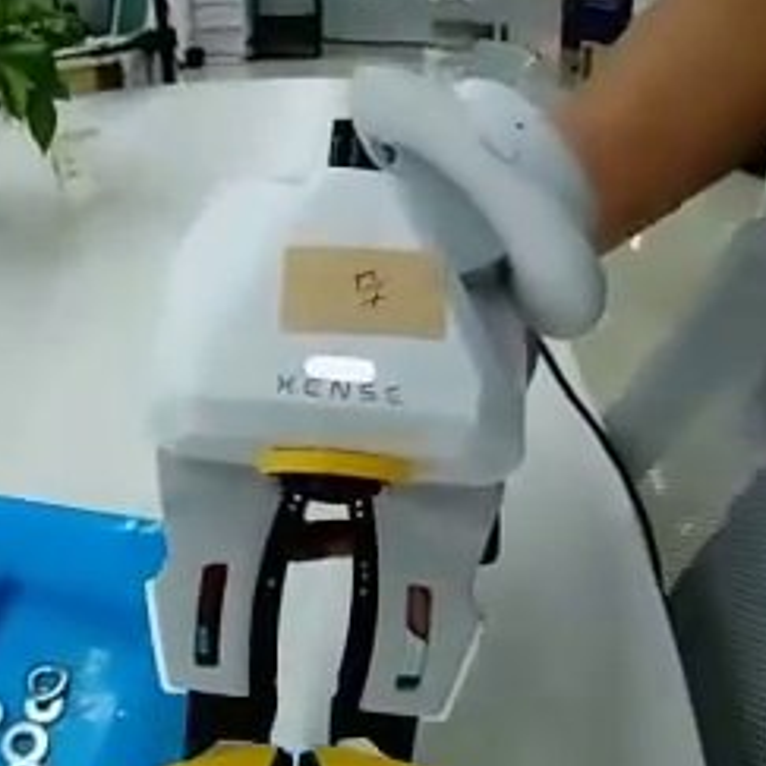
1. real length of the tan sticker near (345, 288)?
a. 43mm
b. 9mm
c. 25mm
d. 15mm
c
